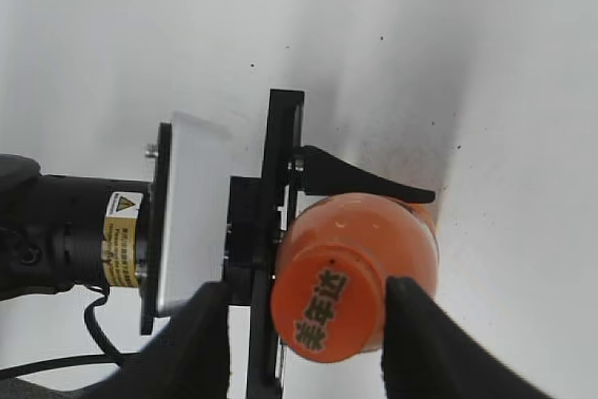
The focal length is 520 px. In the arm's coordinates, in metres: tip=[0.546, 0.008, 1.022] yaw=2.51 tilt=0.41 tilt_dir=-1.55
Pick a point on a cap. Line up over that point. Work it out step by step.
Cap: at (325, 307)
Where the gripper would land: (320, 301)
Error right in the image ≈ 0.001 m
Error up in the image ≈ -0.002 m
Image right, in the arm's axes = (cos(yaw), sin(yaw)) = (cos(2.51), sin(2.51)) = (-0.807, 0.590)
Image up, in the arm's axes = (-sin(yaw), cos(yaw)) = (-0.590, -0.807)
Move = error right × image right + error up × image up = 0.001 × (-0.807, 0.590) + (-0.002) × (-0.590, -0.807) = (0.000, 0.002) m
Target = tip + move = (0.546, 0.008) + (0.000, 0.002) = (0.546, 0.010) m
Length of the move = √(0.000² + 0.002²) = 0.002 m
Lined up to begin with (within 0.02 m)? 0.002 < 0.02, so yes
